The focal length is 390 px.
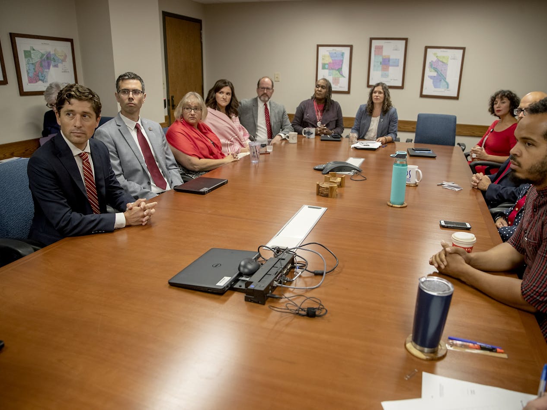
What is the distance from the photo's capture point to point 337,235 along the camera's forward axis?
1657 millimetres

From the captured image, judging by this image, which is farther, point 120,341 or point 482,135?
point 482,135

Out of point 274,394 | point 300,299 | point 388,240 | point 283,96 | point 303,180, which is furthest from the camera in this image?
point 283,96

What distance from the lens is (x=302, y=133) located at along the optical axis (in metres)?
4.51

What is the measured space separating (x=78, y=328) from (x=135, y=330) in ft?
0.50

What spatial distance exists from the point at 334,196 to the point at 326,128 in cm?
252

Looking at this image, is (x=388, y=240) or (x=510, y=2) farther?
(x=510, y=2)

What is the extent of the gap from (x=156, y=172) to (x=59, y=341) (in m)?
1.92

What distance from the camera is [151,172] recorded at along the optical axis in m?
2.80

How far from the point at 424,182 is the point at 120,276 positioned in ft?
6.39

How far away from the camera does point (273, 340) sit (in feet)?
3.31

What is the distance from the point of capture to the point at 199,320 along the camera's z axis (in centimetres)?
109

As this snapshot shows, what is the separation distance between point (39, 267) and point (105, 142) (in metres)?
1.34

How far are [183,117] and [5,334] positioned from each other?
248 centimetres

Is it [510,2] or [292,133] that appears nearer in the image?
[292,133]

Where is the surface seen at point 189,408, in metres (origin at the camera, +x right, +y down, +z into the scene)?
(-0.17, 0.42, 0.81)

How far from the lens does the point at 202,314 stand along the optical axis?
3.68ft

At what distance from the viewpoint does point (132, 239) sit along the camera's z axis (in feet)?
5.32

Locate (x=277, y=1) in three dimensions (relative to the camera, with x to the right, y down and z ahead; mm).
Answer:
(69, -3119, 6021)

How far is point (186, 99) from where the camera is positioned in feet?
10.6

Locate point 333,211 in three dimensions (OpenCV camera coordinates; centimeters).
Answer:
(30, 3, 194)

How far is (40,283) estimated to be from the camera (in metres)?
1.30

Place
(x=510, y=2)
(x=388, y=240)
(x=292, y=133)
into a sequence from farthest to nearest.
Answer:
(x=510, y=2) > (x=292, y=133) > (x=388, y=240)
